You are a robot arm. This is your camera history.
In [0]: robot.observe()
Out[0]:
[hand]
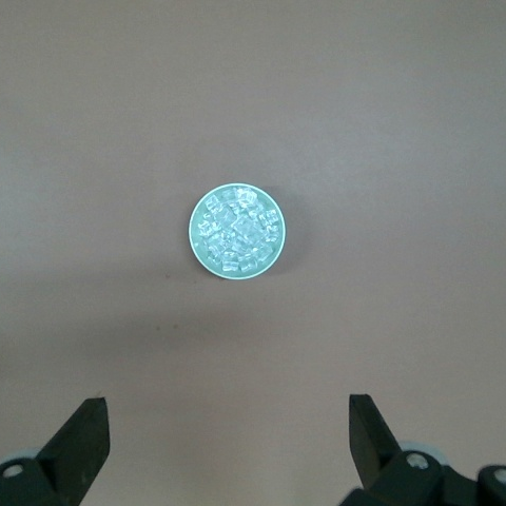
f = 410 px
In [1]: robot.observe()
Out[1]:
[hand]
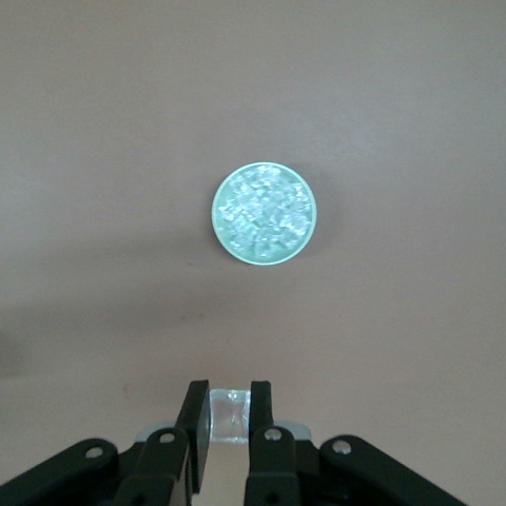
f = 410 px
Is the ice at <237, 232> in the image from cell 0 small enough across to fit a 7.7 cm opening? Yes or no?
No.
